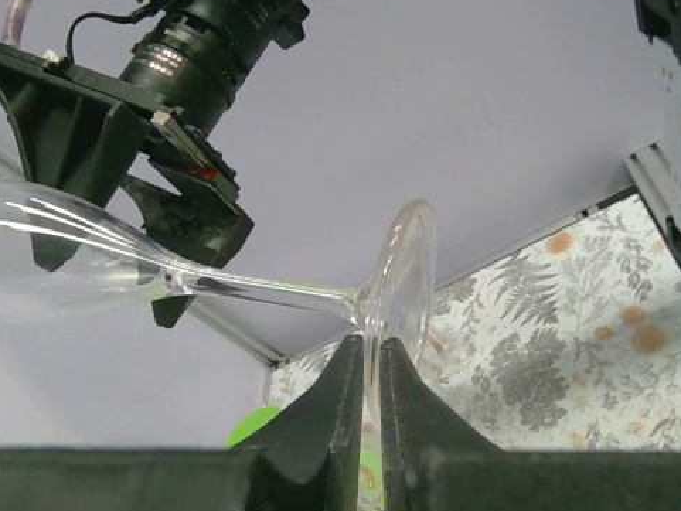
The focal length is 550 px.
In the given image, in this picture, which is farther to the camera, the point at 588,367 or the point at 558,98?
the point at 558,98

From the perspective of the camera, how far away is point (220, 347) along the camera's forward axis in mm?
1036

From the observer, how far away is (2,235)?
21.6 cm

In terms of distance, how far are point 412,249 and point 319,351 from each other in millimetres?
866

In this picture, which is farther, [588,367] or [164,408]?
[164,408]

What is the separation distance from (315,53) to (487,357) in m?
0.460

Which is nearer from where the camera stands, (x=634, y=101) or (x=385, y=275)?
(x=385, y=275)

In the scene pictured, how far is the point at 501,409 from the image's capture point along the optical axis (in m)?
0.677

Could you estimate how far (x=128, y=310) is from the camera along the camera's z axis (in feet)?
2.990

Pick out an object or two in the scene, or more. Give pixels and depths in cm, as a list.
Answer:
- bowl (43, 251): 21.2 cm

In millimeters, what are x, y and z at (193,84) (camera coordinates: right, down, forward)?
(-80, -94, 312)

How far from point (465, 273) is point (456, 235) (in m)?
0.067

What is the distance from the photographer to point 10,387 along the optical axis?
0.711 metres

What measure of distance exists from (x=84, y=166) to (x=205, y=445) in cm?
73.6

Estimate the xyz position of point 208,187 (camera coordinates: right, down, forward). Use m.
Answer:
(-0.074, -0.038, 0.321)

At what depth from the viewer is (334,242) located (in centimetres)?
92.5

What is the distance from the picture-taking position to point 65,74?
0.277 m

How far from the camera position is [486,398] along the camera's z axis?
70.3 centimetres
